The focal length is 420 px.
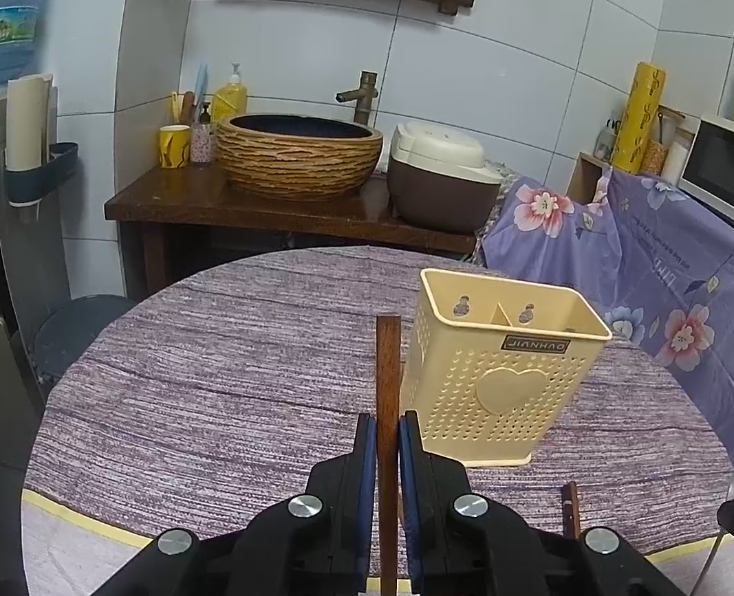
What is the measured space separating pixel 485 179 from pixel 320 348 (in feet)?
1.679

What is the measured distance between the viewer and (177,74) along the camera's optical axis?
98.4 centimetres

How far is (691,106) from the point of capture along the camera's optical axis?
0.895 meters

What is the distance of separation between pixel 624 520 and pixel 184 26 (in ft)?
4.510

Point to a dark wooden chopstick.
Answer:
[387, 379]

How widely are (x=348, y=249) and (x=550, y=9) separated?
103.7cm

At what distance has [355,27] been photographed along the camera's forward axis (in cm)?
99.9

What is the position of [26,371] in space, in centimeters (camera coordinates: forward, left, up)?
(67.8, 73.6, -14.5)

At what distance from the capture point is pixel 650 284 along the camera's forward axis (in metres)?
0.870

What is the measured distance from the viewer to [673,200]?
2.716ft

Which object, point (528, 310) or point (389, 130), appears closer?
point (528, 310)

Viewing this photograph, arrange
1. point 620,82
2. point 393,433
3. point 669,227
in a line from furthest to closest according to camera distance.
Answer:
1. point 620,82
2. point 669,227
3. point 393,433

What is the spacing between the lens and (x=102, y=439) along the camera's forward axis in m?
0.292

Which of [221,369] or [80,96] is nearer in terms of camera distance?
[221,369]

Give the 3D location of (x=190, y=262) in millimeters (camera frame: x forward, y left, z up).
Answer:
(984, 437, 90)

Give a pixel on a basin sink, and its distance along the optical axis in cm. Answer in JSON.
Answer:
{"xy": [301, 156], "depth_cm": 77.1}

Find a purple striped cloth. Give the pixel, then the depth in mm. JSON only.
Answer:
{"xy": [222, 366], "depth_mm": 404}

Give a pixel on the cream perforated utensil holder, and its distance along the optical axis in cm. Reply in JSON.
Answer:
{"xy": [497, 386], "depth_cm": 28.8}

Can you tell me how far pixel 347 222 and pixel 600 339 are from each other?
0.602 metres

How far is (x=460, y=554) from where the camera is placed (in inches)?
2.65

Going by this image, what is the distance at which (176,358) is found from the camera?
1.303 feet
